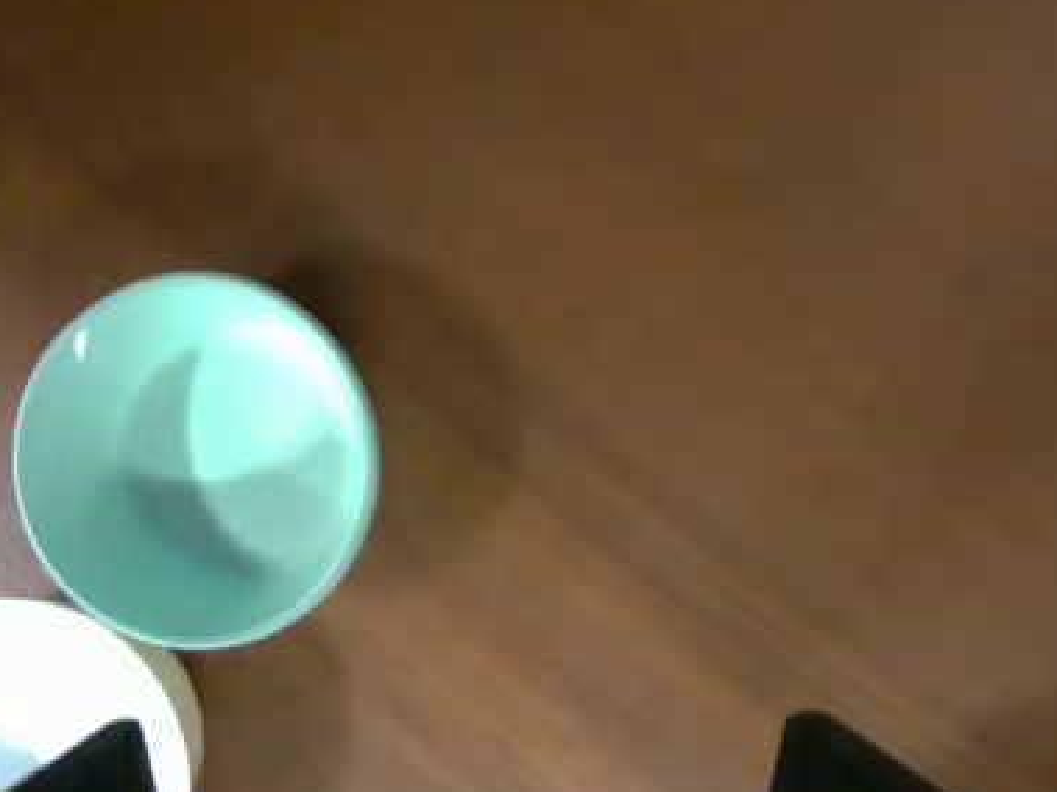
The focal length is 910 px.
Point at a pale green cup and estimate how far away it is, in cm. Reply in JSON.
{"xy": [199, 458], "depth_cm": 34.2}
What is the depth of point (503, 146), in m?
0.333
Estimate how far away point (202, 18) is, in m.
0.338
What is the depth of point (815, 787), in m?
0.085
